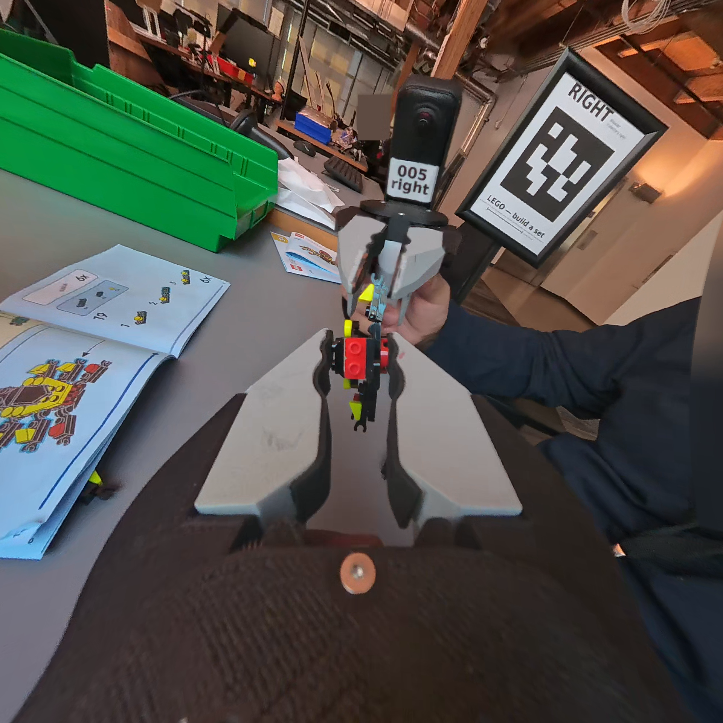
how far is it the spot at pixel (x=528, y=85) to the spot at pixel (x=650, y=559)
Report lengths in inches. The distance is about 265.2 in.
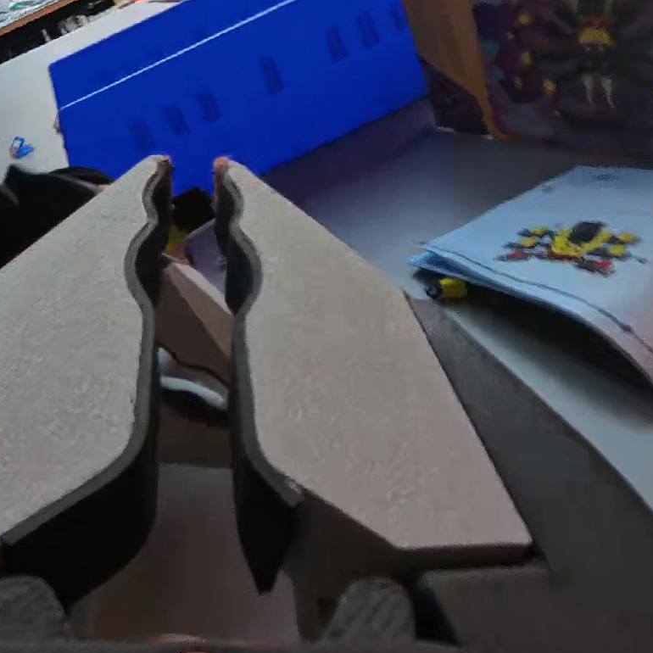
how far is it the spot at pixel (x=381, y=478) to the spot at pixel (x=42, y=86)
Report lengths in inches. The distance is about 49.1 in.
